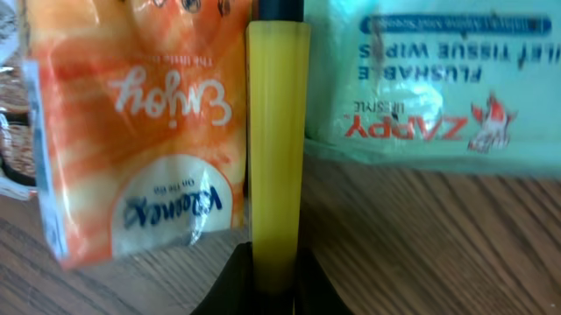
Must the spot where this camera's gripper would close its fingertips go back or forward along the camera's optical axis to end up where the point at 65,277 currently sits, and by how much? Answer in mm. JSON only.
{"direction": "forward", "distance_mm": 27}

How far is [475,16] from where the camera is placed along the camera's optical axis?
7.2 centimetres

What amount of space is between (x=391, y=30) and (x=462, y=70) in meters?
0.02

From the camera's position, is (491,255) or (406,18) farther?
(491,255)

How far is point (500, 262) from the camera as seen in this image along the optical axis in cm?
10.8

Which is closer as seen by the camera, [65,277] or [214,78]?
[214,78]

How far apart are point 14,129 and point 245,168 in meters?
0.07

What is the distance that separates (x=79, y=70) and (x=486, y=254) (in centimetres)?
14.4

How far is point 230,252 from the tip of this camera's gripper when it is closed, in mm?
27

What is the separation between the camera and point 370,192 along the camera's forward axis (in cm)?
10.6

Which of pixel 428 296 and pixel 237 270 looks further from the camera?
pixel 428 296

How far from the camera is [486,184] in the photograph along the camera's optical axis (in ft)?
0.34

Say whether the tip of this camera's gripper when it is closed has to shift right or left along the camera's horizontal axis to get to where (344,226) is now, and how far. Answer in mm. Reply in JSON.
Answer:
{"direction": "right", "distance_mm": 26}

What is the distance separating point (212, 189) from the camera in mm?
78

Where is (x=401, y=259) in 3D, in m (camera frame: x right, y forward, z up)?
(0.048, 0.110, -0.040)

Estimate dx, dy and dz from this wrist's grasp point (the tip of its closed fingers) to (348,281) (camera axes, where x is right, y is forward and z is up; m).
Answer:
(0.028, 0.018, -0.015)

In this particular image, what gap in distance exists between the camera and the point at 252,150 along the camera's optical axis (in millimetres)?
72

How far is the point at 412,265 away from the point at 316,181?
0.05 metres

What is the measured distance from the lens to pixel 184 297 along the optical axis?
0.12m

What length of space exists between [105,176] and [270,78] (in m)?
0.05

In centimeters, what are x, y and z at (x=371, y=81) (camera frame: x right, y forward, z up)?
(2.5, 7.7, 2.0)

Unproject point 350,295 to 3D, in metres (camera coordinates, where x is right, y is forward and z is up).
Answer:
(0.029, 0.114, -0.056)

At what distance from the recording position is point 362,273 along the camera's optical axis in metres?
0.11

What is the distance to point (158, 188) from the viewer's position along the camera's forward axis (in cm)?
7.5
